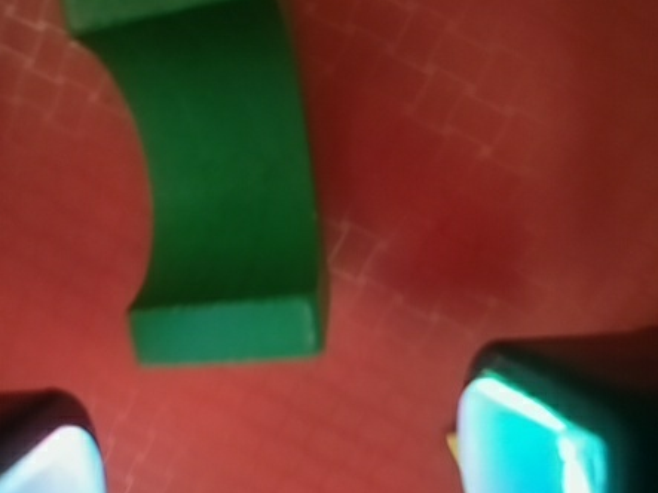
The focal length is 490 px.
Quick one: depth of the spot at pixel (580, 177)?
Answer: ~4 inches
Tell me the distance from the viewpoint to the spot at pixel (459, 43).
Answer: ~4 inches
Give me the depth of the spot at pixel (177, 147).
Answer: ~3 inches
